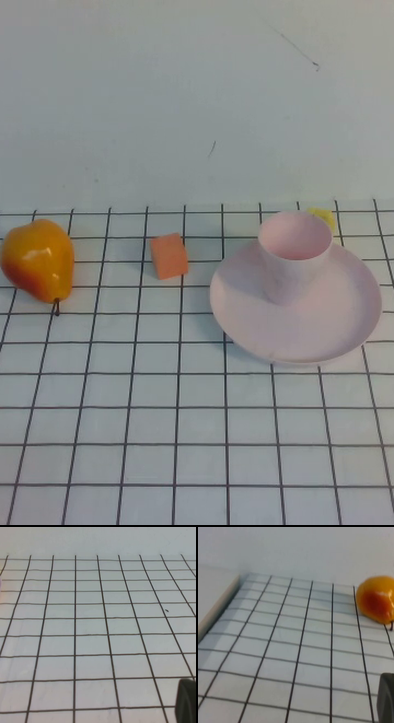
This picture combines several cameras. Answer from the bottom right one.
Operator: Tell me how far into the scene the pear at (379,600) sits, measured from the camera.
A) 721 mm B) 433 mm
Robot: B
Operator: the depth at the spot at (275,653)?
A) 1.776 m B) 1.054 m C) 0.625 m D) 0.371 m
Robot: D
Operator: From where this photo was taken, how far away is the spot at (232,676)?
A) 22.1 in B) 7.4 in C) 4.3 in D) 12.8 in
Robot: D
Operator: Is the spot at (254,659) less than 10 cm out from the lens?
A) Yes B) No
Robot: B
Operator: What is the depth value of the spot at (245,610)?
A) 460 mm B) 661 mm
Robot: A
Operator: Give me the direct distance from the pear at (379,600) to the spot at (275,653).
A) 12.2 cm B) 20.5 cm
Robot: B
